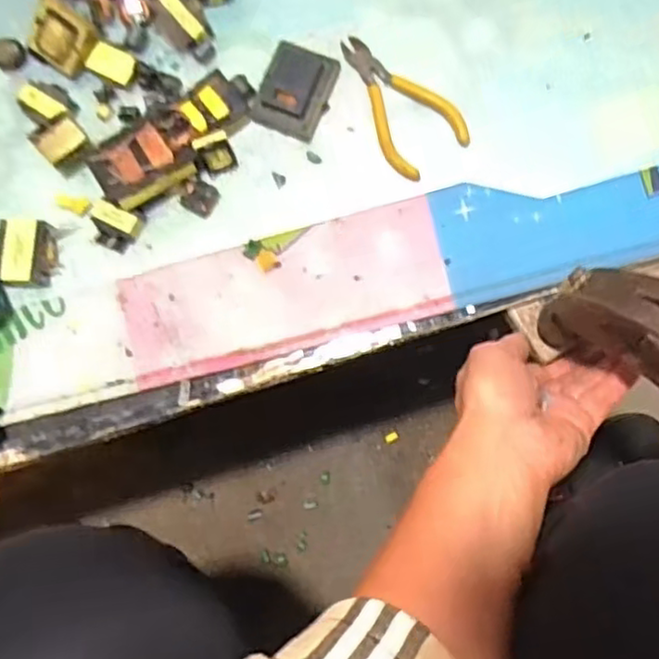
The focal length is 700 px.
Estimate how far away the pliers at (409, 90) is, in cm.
45.5
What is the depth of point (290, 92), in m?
0.443
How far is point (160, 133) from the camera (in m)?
0.438
